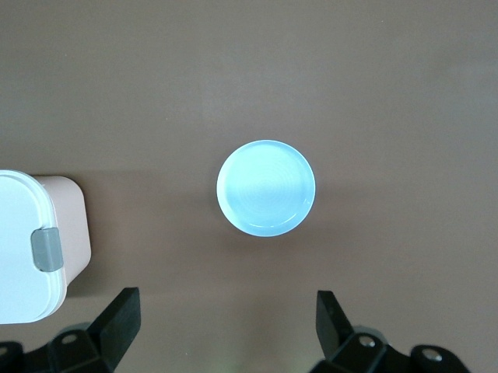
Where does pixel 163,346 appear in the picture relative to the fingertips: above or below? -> below
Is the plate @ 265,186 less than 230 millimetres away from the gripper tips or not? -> no
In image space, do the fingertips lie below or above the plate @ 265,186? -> below
